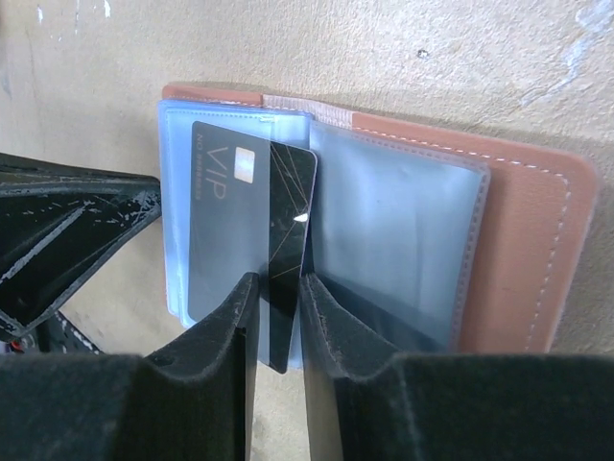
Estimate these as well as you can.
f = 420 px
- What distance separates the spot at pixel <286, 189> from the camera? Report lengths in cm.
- 13.4 centimetres
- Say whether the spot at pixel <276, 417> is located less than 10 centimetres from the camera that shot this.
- no
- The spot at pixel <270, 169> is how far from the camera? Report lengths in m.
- 0.135 metres
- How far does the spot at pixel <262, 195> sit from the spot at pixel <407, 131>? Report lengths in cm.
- 5.1 centimetres
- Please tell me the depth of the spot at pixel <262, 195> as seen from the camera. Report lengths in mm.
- 139 millimetres
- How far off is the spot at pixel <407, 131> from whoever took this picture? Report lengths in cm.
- 11.4 centimetres
